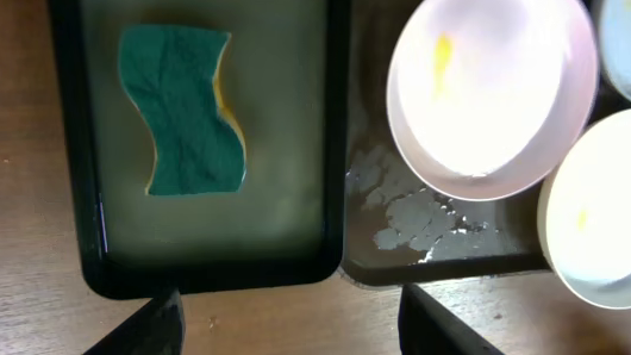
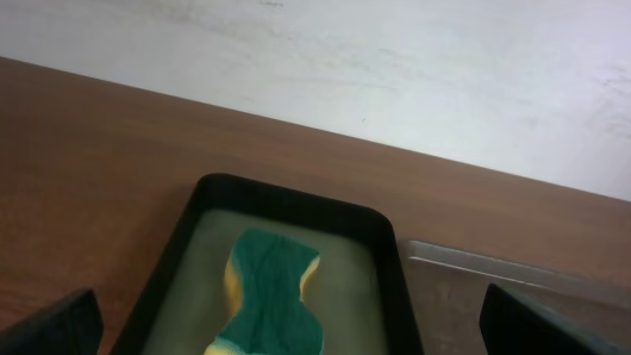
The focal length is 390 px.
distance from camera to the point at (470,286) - 39.3cm
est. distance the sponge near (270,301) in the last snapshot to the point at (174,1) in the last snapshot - 46.3cm
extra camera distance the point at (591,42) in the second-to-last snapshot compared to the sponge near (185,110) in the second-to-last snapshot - 6.8cm
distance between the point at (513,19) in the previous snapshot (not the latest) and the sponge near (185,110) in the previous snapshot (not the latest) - 27.4cm
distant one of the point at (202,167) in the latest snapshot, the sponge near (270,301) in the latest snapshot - the point at (202,167) in the latest snapshot
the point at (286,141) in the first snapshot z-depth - 30.6cm
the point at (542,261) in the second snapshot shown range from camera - 47.9cm
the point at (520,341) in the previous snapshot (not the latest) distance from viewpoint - 41.2cm
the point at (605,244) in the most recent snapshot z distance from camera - 56.5cm
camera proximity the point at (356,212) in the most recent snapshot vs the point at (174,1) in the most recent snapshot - the point at (356,212) in the most recent snapshot
